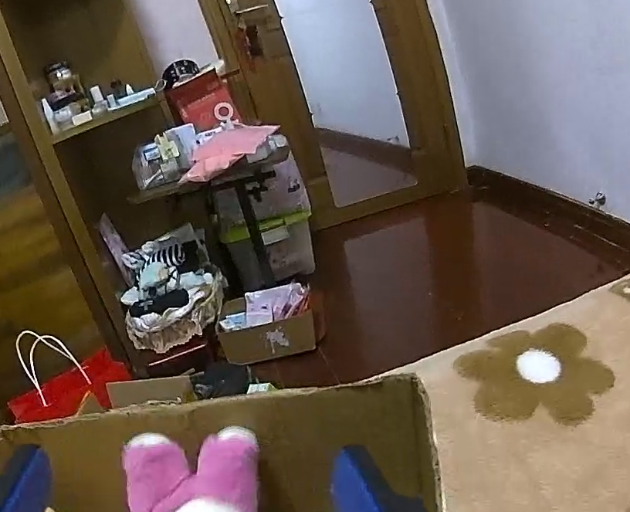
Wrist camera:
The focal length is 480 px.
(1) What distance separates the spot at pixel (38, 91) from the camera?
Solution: 109.6 cm from the camera.
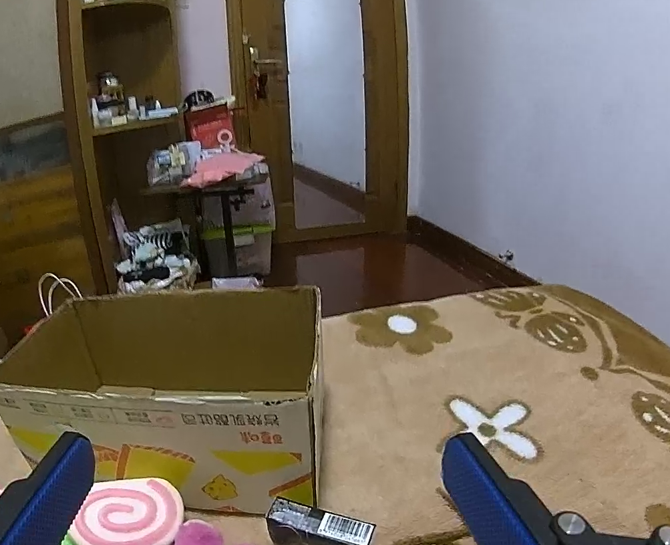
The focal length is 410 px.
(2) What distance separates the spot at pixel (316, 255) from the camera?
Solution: 201.7 cm from the camera.
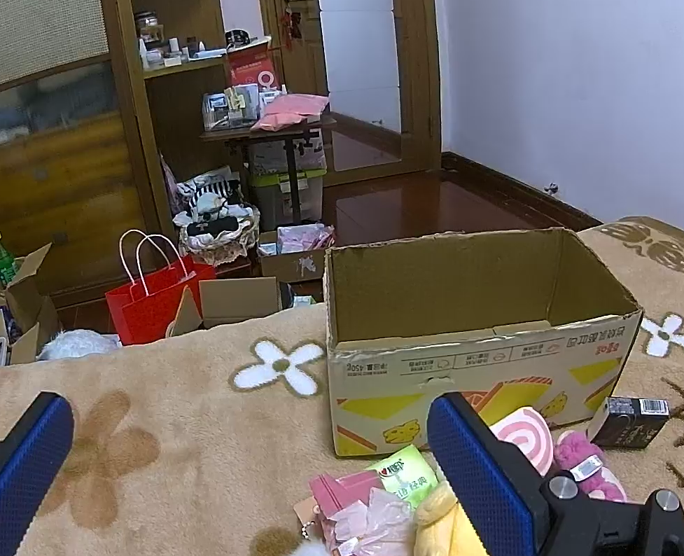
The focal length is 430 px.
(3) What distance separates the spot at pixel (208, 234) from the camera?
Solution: 120.0 cm from the camera.
